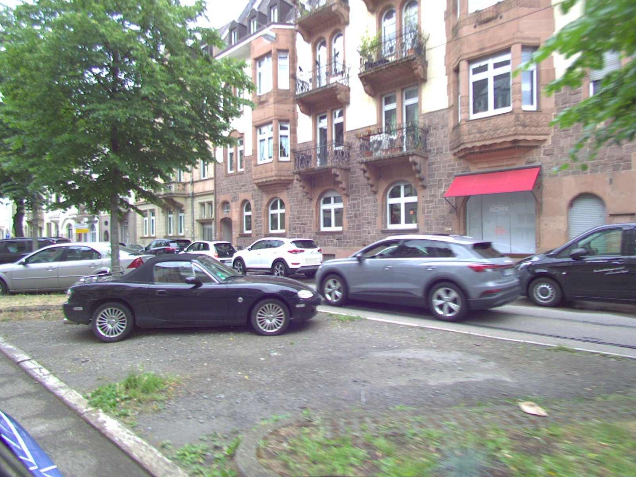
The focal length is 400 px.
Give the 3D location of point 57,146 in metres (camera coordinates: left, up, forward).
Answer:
(5.37, 1.85, 8.34)

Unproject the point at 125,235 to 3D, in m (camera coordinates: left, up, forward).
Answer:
(17.31, 0.23, 36.21)

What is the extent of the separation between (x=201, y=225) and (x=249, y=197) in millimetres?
5804

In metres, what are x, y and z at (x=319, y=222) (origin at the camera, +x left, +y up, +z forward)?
(-0.08, 0.80, 19.94)

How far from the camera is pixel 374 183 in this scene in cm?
1724

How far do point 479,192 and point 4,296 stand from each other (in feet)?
45.1

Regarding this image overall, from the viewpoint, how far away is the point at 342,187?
60.0ft

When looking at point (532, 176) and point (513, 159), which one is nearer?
point (532, 176)

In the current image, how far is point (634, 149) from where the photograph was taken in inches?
443

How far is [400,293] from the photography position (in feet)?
26.1

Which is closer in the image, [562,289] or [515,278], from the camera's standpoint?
[562,289]

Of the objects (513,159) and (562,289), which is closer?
(562,289)

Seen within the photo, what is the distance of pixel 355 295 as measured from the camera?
8.72 meters

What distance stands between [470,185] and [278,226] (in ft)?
41.7

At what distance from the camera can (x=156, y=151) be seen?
950cm

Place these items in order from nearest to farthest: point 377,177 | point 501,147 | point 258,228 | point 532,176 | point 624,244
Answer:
point 624,244
point 532,176
point 501,147
point 377,177
point 258,228

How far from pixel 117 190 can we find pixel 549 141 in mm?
12804

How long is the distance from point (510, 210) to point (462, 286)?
28.0 ft

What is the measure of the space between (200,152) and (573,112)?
7842 millimetres

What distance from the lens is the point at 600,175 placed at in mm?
11820

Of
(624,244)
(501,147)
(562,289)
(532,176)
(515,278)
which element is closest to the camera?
(562,289)

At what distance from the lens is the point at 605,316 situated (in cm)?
729

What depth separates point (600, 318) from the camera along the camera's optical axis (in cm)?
720
